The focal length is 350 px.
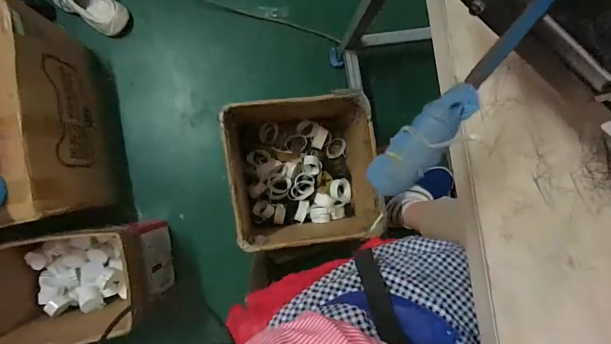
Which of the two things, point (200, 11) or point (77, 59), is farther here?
point (200, 11)

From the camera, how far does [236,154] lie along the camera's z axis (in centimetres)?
85.8

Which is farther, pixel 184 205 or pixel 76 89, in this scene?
pixel 184 205

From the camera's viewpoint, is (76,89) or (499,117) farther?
(76,89)

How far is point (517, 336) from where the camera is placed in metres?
0.293

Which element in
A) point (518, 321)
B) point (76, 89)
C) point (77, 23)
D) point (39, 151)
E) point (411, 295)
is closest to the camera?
point (518, 321)

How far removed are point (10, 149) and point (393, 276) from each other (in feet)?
2.239

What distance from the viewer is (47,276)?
84.0 cm

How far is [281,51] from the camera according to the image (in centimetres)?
95.7

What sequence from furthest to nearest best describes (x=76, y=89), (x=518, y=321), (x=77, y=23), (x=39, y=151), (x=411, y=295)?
(x=77, y=23) > (x=76, y=89) > (x=39, y=151) > (x=411, y=295) > (x=518, y=321)

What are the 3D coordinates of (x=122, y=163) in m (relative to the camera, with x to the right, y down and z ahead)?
(-0.458, -0.021, 0.874)

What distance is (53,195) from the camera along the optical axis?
0.661 meters

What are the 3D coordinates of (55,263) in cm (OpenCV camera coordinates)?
(-60.4, 22.1, 84.4)

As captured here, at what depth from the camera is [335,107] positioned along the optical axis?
2.906ft

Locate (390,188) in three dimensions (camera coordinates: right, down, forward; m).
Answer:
(0.050, 0.010, 0.205)

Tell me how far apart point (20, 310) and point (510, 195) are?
102.3cm

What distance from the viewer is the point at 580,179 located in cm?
29.7

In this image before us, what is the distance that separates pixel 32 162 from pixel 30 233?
0.250m

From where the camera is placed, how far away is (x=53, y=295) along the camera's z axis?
0.836m

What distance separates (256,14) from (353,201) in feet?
1.854

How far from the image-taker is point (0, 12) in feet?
1.989

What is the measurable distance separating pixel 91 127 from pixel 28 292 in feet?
1.382

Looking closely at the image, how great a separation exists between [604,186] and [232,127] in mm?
714
